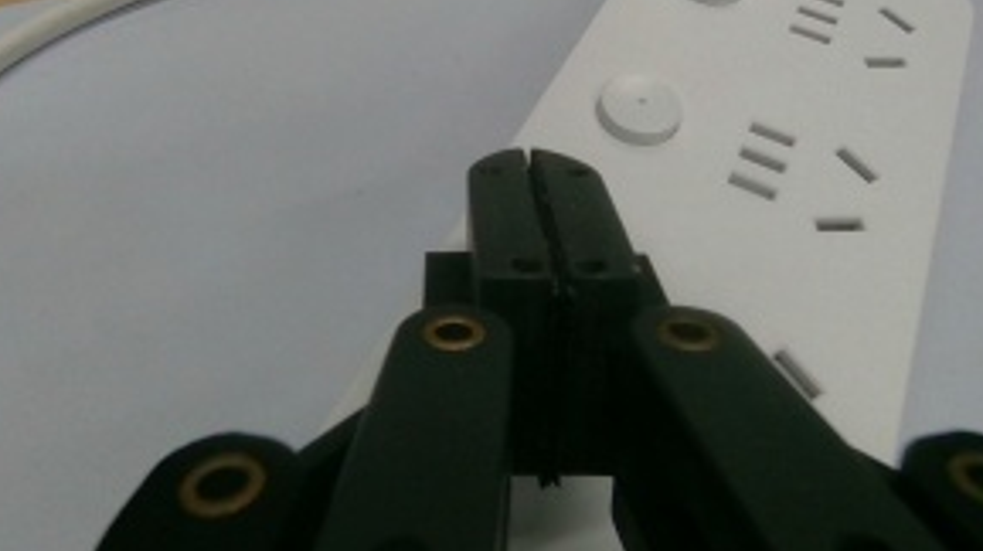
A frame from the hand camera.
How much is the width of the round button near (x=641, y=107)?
1.4 cm
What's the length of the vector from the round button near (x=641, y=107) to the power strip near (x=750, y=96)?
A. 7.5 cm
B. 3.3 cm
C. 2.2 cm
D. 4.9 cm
C
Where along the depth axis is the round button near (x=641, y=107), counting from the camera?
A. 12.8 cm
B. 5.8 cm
A
